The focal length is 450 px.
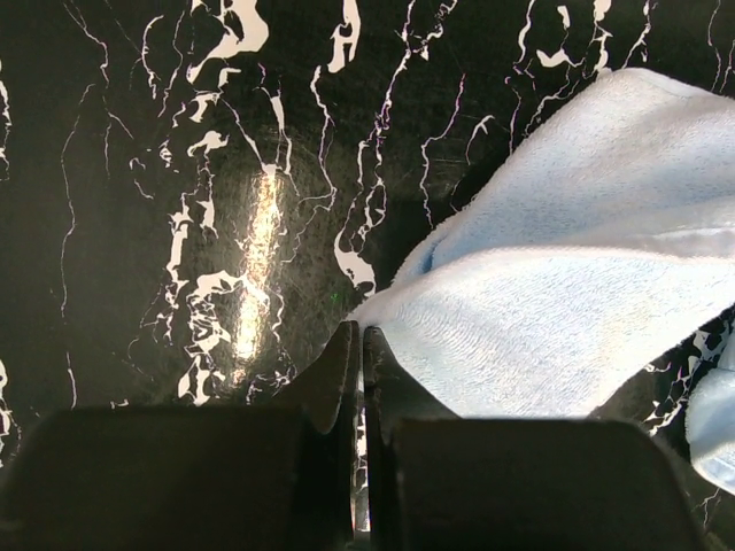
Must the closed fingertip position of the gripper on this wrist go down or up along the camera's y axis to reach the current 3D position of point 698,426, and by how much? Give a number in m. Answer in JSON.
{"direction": "down", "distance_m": 0.069}

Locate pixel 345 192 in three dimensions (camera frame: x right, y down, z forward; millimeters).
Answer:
(-13, -48, 245)

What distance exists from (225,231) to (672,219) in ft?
0.726

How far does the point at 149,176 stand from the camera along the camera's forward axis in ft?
0.792

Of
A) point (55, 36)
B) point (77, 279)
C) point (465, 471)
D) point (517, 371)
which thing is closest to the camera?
point (465, 471)

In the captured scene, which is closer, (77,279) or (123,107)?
(123,107)

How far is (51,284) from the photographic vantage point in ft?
0.834

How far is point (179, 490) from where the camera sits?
0.099 feet

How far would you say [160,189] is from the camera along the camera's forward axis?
0.798 ft

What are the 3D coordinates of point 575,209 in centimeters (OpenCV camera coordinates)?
(9.6, -3.3, 20.7)

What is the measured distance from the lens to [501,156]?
9.53 inches

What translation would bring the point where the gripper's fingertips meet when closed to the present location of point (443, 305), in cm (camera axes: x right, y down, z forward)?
(3.0, -0.9, 2.3)

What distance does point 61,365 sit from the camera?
0.871ft

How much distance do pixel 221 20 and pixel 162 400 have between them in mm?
217

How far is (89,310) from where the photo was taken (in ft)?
0.847

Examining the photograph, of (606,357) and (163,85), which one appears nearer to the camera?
(606,357)

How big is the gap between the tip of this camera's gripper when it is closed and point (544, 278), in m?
0.084

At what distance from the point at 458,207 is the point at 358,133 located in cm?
6.7

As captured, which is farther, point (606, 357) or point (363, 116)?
point (363, 116)

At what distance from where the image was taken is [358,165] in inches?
9.53

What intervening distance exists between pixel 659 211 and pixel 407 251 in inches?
4.84

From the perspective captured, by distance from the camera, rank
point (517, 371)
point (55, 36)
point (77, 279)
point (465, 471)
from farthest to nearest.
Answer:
point (77, 279)
point (55, 36)
point (517, 371)
point (465, 471)

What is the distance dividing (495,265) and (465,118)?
0.100 metres

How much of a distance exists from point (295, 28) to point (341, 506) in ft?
0.755

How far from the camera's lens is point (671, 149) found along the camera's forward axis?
0.697ft

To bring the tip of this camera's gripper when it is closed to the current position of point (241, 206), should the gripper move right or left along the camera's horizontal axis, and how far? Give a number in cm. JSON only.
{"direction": "left", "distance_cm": 6.8}

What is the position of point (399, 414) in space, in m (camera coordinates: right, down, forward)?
(0.005, 0.023, 0.076)
